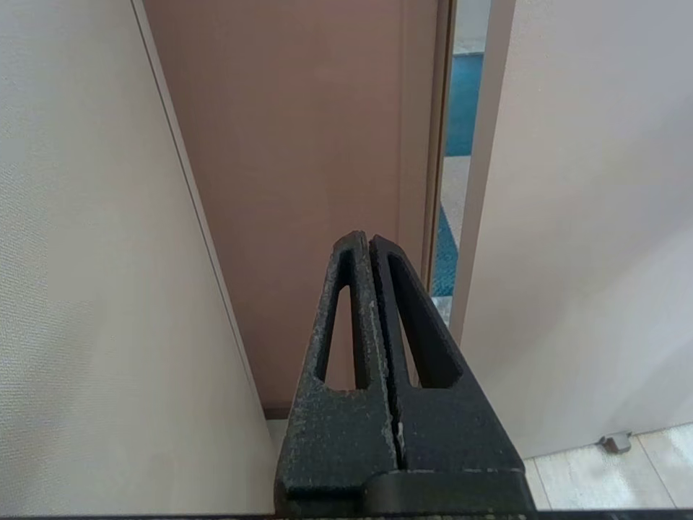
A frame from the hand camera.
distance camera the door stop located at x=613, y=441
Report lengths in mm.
In this image, the depth of the door stop located at x=613, y=441 is roughly 853 mm.
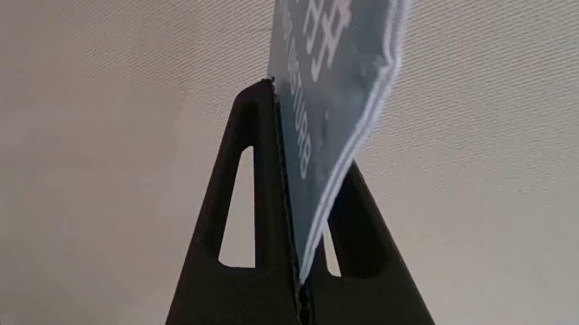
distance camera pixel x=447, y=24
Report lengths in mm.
In this image, the depth of pixel x=447, y=24 is roughly 205 mm.
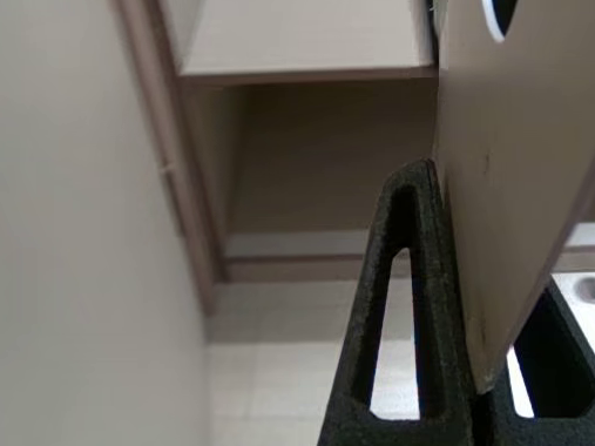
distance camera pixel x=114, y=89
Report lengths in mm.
In this image, the depth of pixel x=114, y=89 is roughly 819 mm.
